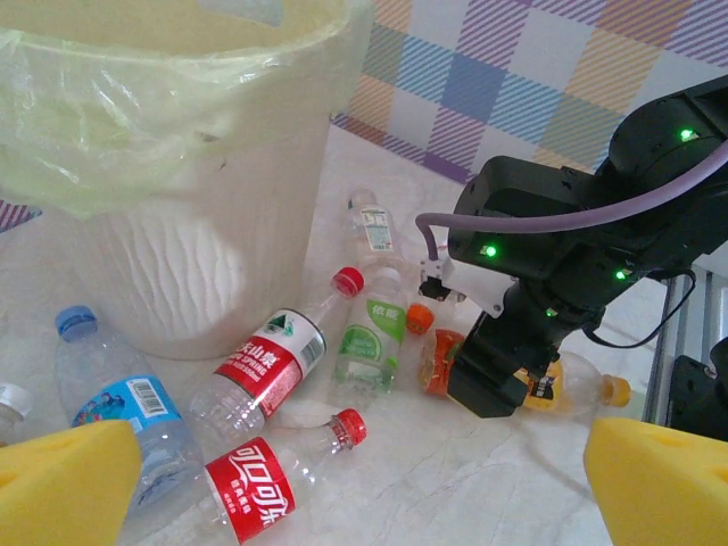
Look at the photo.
**Would pushing the blue-capped bottle at (114, 398) to the right, as seen from the camera, move it toward the green-label bottle at (366, 341)?**
Yes.

**If I tell the robot to shift its gripper rightward in the camera frame, will that help it reach the thin liner?**
No.

**Trimming one side off the image so that the thin liner is cut out, which side goes, the right or left?**
Left.

**Sweeping a sheet leftward across the whole view, which ends up covered first: the blue-capped bottle at (114, 398) or the green-label bottle at (366, 341)?**
The green-label bottle.

**Suppose someone stood far beyond both objects, looking straight back toward the camera. Which would be nearer to them, the red-label bottle at (267, 364) or the thin liner?**
The red-label bottle.

**Would the red-label bottle at (267, 364) have a bigger row number than the cola bottle at (256, 489) in an image array where row 0 is the top?**
No.

